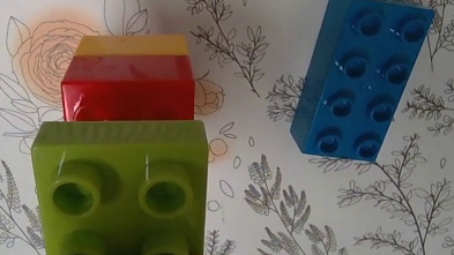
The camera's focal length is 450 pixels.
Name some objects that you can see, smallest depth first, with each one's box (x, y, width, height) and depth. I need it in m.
1. red toy brick: [61, 55, 133, 66], 0.108 m
2. orange toy brick: [75, 35, 113, 22], 0.138 m

